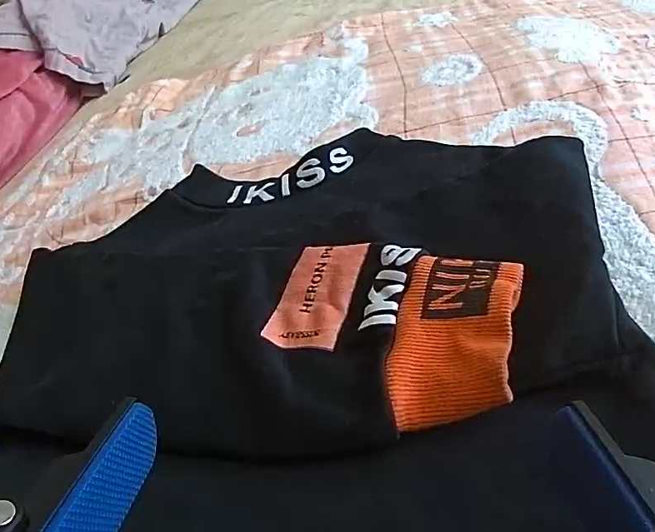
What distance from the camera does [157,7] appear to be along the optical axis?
111.5 cm

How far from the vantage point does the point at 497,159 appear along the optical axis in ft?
1.00

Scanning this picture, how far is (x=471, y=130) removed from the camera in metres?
0.36

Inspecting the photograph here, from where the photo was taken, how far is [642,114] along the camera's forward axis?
0.31m

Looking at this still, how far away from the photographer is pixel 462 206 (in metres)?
0.29

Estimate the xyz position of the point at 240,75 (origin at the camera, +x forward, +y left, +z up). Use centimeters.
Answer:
(59.4, 10.9, 23.4)

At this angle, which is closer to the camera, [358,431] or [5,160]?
[358,431]

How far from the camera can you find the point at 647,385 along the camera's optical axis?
167mm

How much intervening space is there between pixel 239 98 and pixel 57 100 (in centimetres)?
45.5

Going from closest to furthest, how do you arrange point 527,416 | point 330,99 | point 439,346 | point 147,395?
point 527,416 < point 439,346 < point 147,395 < point 330,99

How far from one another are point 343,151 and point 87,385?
0.23 meters

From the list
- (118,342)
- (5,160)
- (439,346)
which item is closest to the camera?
(439,346)

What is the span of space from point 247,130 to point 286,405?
1.074ft

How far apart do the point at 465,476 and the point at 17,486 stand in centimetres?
23.9

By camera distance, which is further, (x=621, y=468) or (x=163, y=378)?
(x=163, y=378)

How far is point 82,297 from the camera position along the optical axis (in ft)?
1.03

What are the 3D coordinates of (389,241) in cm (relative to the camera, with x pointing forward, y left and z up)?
(28.4, -3.5, 1.4)

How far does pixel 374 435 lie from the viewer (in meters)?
0.20

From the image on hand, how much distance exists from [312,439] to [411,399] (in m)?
0.04

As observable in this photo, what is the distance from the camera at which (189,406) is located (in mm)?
232

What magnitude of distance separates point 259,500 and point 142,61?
0.92m

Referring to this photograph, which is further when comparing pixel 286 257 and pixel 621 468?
pixel 286 257

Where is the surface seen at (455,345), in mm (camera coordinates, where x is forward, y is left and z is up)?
(206, -53, -33)
